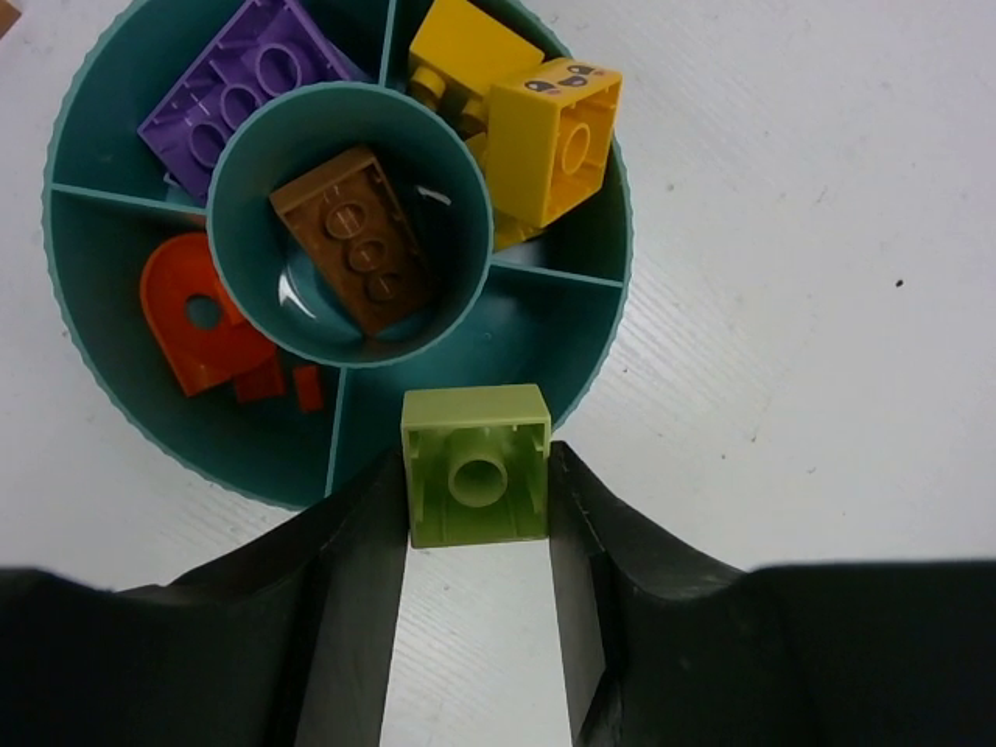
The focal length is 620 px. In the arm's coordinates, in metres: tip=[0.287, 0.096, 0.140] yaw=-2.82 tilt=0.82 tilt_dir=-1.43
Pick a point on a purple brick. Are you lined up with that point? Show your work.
Purple brick: at (249, 78)
Spot straight below the gripper: (479, 457)
Error right in the image: about -0.056 m
Error up in the image: about 0.099 m
Image right, in the arm's axes = (cos(yaw), sin(yaw)) = (cos(-2.82), sin(-2.82)) = (-0.949, -0.316)
Image up, in the arm's axes = (-sin(yaw), cos(yaw)) = (0.316, -0.949)
Move = error right * image right + error up * image up = -0.056 * (-0.949, -0.316) + 0.099 * (0.316, -0.949) = (0.084, -0.076) m
Goal = tip + move = (0.287, 0.096) + (0.084, -0.076) = (0.371, 0.020) m
Length of the move = sqrt(0.084^2 + (-0.076)^2) = 0.113 m
Lined up (within 0.02 m)? 0.113 >= 0.02, so no
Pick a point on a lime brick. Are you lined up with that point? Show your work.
Lime brick: at (473, 464)
Spot straight below the gripper: (479, 457)
Error right in the image: about -0.002 m
Error up in the image: about 0.000 m
Image right, in the arm's axes = (cos(yaw), sin(yaw)) = (cos(-2.82), sin(-2.82)) = (-0.949, -0.316)
Image up, in the arm's axes = (-sin(yaw), cos(yaw)) = (0.316, -0.949)
Move = error right * image right + error up * image up = -0.002 * (-0.949, -0.316) + 0.000 * (0.316, -0.949) = (0.002, 0.001) m
Goal = tip + move = (0.287, 0.096) + (0.002, 0.001) = (0.289, 0.097) m
Length of the move = sqrt(0.002^2 + 0.001^2) = 0.002 m
Lined up (within 0.02 m)? 0.002 < 0.02, so yes
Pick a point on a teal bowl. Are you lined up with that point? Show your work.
Teal bowl: at (143, 396)
Spot straight below the gripper: (479, 457)
Error right in the image: about -0.086 m
Error up in the image: about 0.014 m
Image right, in the arm's axes = (cos(yaw), sin(yaw)) = (cos(-2.82), sin(-2.82)) = (-0.949, -0.316)
Image up, in the arm's axes = (-sin(yaw), cos(yaw)) = (0.316, -0.949)
Move = error right * image right + error up * image up = -0.086 * (-0.949, -0.316) + 0.014 * (0.316, -0.949) = (0.086, 0.014) m
Goal = tip + move = (0.287, 0.096) + (0.086, 0.014) = (0.373, 0.110) m
Length of the move = sqrt(0.086^2 + 0.014^2) = 0.087 m
Lined up (within 0.02 m)? 0.087 >= 0.02, so no
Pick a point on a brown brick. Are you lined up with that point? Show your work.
Brown brick: at (355, 234)
Spot straight below the gripper: (479, 457)
Error right in the image: about -0.030 m
Error up in the image: about 0.059 m
Image right, in the arm's axes = (cos(yaw), sin(yaw)) = (cos(-2.82), sin(-2.82)) = (-0.949, -0.316)
Image up, in the arm's axes = (-sin(yaw), cos(yaw)) = (0.316, -0.949)
Move = error right * image right + error up * image up = -0.030 * (-0.949, -0.316) + 0.059 * (0.316, -0.949) = (0.047, -0.047) m
Goal = tip + move = (0.287, 0.096) + (0.047, -0.047) = (0.334, 0.049) m
Length of the move = sqrt(0.047^2 + (-0.047)^2) = 0.066 m
Lined up (within 0.02 m)? 0.066 >= 0.02, so no
